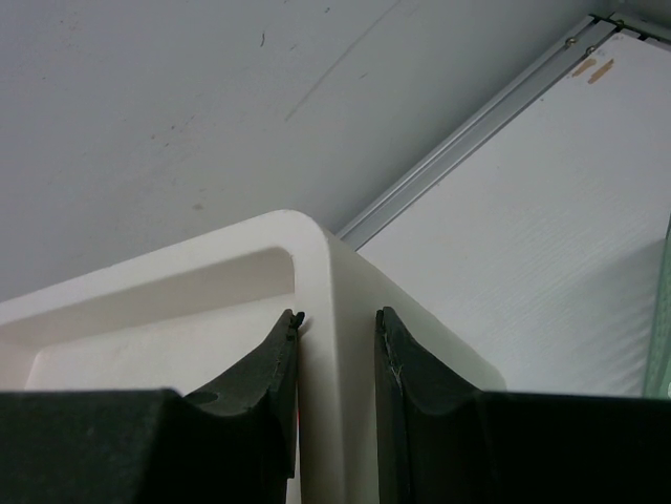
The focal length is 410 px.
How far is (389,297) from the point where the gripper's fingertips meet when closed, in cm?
3.0

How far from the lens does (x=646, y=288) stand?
315mm

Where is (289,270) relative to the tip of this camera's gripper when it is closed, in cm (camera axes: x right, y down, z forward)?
(-1.9, -1.7, 2.0)

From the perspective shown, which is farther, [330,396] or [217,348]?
[217,348]

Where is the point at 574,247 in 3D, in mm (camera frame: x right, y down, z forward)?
(202, -7, 354)

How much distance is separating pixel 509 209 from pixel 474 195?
0.041 meters

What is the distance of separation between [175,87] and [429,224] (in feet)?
0.907

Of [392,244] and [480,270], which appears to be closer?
[480,270]

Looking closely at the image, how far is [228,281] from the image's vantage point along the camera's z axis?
7.17 inches

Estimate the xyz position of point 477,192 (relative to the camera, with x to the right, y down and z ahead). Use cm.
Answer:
(14.2, -6.4, 42.7)

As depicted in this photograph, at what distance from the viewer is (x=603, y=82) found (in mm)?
402

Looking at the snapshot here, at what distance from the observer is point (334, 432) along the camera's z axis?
117mm

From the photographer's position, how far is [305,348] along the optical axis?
0.131 m

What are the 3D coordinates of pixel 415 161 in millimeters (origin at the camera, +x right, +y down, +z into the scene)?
(93, -116, 513)

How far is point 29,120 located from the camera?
0.320m

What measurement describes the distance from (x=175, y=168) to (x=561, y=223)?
363mm

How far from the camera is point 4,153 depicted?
32.7 cm

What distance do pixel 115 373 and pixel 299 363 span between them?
0.164m

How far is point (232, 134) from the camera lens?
39.8cm

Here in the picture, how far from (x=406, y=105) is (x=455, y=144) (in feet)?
0.252

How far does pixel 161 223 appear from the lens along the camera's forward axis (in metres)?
0.428

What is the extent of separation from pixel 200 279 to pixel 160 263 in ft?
0.068

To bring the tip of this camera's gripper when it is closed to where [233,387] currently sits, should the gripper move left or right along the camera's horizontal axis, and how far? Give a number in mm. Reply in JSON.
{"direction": "left", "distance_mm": 19}

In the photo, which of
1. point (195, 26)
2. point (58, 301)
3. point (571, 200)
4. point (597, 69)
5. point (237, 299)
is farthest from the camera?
point (597, 69)

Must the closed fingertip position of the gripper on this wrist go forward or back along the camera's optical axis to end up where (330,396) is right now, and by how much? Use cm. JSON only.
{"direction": "back", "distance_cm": 2.8}

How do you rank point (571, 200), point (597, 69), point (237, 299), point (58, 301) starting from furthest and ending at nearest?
point (597, 69) > point (571, 200) > point (58, 301) > point (237, 299)

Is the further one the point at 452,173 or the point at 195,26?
the point at 452,173
